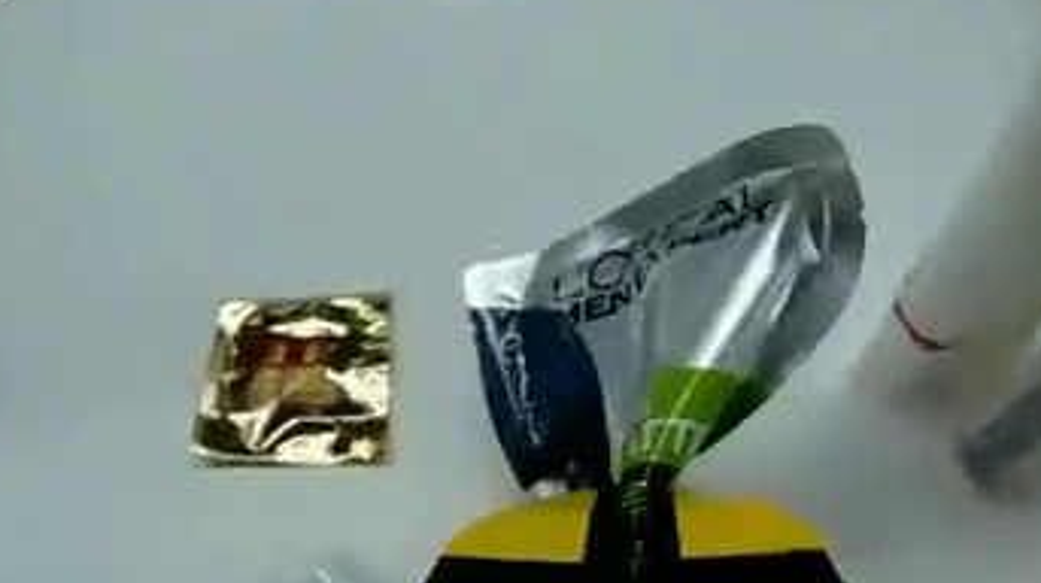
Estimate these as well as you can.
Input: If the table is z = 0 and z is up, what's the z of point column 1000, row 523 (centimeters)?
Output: 0.0cm
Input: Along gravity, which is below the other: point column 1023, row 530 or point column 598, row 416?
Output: point column 1023, row 530
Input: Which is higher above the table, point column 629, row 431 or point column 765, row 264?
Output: point column 765, row 264
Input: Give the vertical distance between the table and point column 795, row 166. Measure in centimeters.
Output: 10.2cm
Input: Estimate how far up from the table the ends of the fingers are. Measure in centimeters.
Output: 5.4cm
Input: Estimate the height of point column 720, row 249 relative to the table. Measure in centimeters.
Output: 8.8cm
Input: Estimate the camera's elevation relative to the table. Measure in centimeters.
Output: 17.7cm
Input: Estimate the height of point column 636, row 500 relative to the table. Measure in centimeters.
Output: 6.5cm
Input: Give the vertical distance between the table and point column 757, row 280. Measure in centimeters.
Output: 8.8cm
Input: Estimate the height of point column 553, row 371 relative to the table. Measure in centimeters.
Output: 6.7cm
